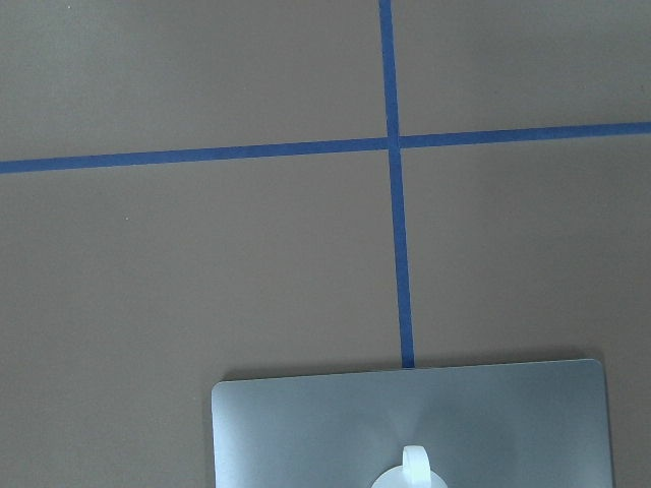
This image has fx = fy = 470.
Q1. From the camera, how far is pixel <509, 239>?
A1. Roughly 38.4 centimeters.

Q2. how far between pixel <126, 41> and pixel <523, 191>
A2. Roughly 35.3 centimeters.

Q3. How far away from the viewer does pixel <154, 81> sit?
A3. Roughly 39.6 centimeters.

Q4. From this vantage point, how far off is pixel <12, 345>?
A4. Roughly 38.9 centimeters.

